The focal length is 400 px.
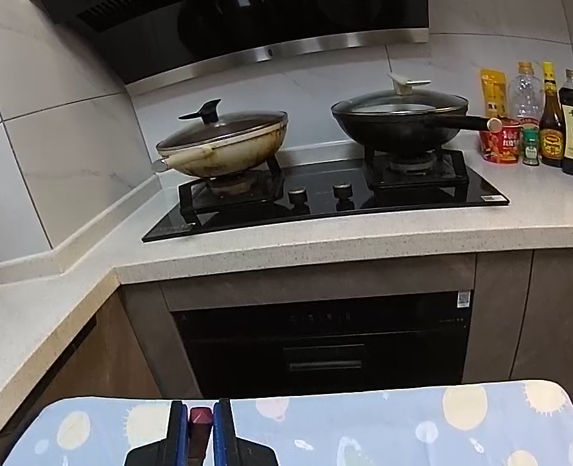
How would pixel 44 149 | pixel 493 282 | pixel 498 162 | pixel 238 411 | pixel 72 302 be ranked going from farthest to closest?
pixel 498 162, pixel 44 149, pixel 493 282, pixel 72 302, pixel 238 411

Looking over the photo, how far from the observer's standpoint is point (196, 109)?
46.21 inches

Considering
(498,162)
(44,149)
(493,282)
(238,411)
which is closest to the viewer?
(238,411)

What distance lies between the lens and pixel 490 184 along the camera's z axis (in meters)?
0.774

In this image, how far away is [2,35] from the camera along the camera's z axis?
0.625 m

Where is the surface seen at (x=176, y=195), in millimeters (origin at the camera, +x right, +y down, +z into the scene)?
(-319, -117, 1147)

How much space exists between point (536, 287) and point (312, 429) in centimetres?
54.4

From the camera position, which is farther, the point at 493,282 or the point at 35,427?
the point at 493,282

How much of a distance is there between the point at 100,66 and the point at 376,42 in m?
0.771

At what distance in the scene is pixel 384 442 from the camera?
33.9cm

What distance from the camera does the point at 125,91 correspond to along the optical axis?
1.136m

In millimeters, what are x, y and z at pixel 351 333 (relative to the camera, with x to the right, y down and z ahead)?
(127, 186, 738)

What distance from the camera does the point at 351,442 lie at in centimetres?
34.4

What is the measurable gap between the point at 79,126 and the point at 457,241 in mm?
875

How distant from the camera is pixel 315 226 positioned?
28.16 inches

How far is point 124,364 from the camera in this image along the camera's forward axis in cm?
72.9

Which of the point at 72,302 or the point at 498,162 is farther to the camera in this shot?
the point at 498,162

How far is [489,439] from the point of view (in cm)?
31.7

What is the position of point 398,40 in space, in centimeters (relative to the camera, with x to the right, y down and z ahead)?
(32.9, -53.7, 98.5)

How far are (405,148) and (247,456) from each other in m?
0.827

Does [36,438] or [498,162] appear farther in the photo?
[498,162]

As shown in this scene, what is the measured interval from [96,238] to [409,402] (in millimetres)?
783

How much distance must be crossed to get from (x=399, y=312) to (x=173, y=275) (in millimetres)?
422
